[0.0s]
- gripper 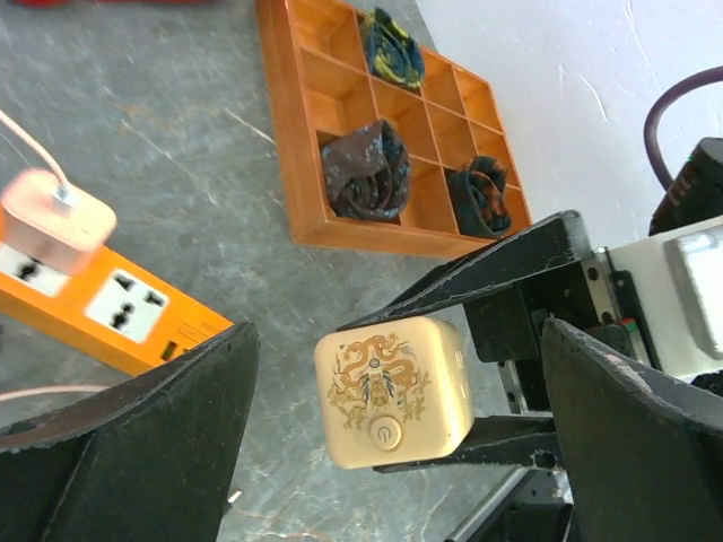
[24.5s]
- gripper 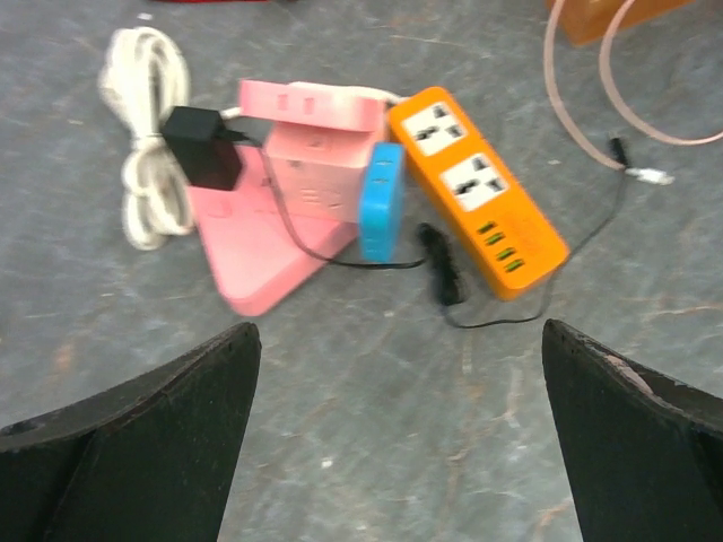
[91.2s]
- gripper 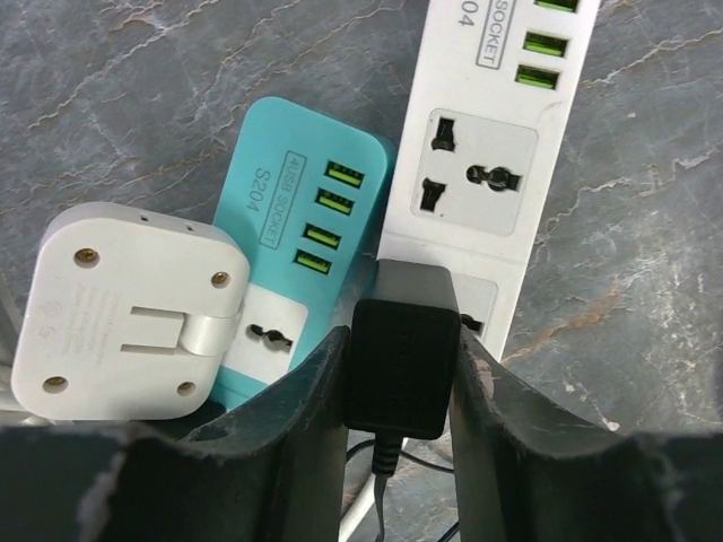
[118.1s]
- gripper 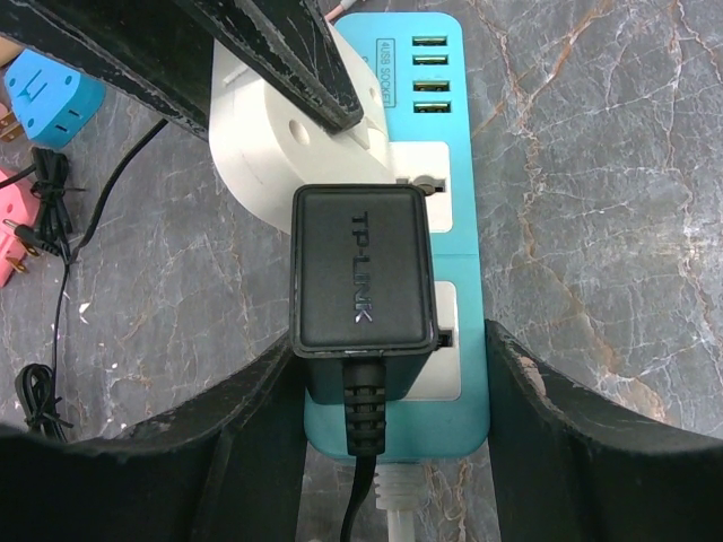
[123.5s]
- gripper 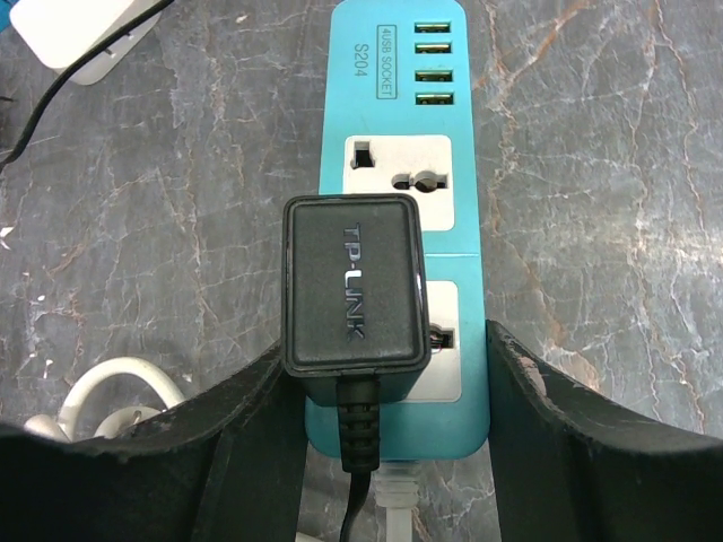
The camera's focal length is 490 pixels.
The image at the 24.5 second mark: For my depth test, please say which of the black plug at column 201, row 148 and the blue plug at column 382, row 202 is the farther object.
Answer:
I'd go with the black plug.
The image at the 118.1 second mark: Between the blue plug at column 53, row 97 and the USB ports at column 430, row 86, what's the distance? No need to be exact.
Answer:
Best guess: 248 mm.
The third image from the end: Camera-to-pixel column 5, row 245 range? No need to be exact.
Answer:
About 220 mm.
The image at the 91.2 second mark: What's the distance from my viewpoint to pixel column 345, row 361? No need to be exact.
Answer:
Somewhere near 120 mm.
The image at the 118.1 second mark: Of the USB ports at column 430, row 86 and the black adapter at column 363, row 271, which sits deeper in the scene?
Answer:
My answer is the USB ports.
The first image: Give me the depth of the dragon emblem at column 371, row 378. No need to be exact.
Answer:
198 mm from the camera.
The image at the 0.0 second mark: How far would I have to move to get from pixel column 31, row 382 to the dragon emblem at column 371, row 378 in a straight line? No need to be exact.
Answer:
It comes to 197 mm.
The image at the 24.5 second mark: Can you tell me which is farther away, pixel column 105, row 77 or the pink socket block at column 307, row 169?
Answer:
Pixel column 105, row 77 is the more distant one.
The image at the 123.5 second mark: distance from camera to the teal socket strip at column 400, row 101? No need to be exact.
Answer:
Maybe 158 mm.
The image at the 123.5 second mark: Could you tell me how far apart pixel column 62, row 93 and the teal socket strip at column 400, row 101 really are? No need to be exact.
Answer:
Straight line: 198 mm.
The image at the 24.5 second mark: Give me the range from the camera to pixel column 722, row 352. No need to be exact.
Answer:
Maybe 305 mm.
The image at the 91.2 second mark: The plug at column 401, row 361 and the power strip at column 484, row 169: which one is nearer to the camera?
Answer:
That would be the plug.
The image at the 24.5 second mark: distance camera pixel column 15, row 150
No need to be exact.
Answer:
It's about 412 mm away.
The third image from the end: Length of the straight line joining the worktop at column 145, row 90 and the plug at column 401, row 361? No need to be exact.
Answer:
It comes to 150 mm.
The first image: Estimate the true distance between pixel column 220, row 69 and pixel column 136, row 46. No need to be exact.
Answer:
Somewhere around 69 mm.
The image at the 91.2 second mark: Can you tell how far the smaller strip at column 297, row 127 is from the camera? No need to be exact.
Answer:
Roughly 157 mm from the viewpoint.
